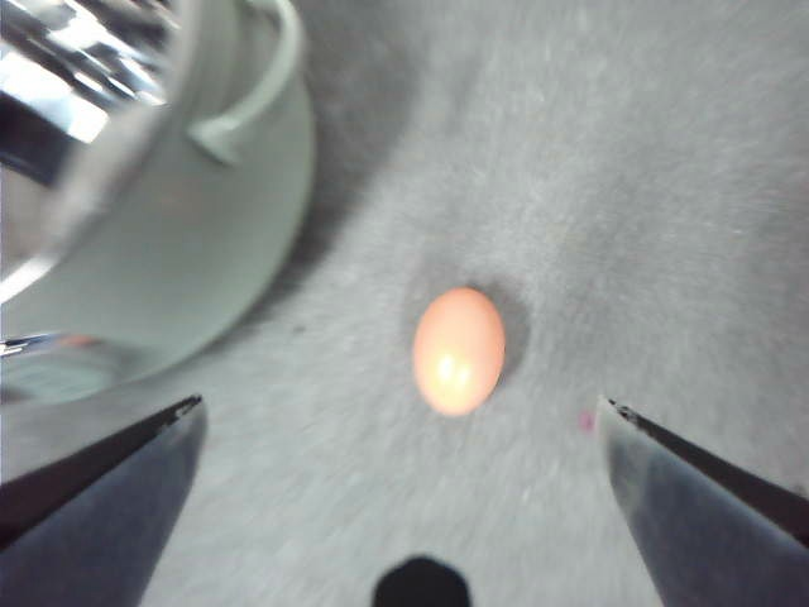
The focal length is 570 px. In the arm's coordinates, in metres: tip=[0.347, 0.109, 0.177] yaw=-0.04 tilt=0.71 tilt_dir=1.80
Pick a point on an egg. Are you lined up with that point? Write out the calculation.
Egg: pixel (459, 344)
Where the gripper would land if lowered vertically: (481, 451)
Gap right in the picture ≈ -0.005 m
Gap up in the picture ≈ 0.045 m
Picture right, in the arm's axes = (cos(yaw), sin(yaw)) = (cos(-0.04), sin(-0.04)) = (0.999, -0.040)
Picture up, in the arm's axes = (-sin(yaw), cos(yaw)) = (0.040, 0.999)
Move = gap right × picture right + gap up × picture up = -0.005 × (0.999, -0.040) + 0.045 × (0.040, 0.999) = (-0.003, 0.045) m
Goal = tip + move = (0.347, 0.109) + (-0.003, 0.045) = (0.344, 0.154) m
Length of the move = √((-0.003)² + 0.045²) = 0.045 m
Lined up (within 0.02 m)? 0.045 ≥ 0.02, so no
